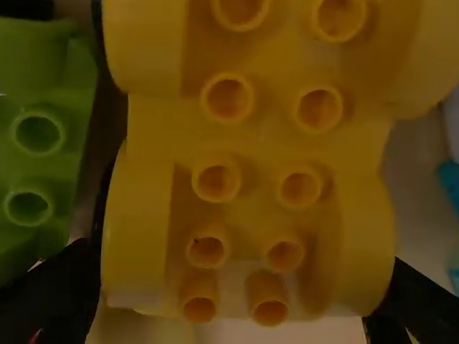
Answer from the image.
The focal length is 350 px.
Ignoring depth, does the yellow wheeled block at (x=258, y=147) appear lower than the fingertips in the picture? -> No.
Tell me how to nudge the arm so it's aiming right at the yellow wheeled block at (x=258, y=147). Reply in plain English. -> The move is 0.6 centimeters right and 4.2 centimeters up.
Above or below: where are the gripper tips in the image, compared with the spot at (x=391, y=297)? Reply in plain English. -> In the image, the gripper tips are above the spot at (x=391, y=297).
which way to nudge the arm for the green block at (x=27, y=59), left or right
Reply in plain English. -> Hmm, left.
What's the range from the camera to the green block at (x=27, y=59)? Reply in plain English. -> 5.7 centimeters, roughly.
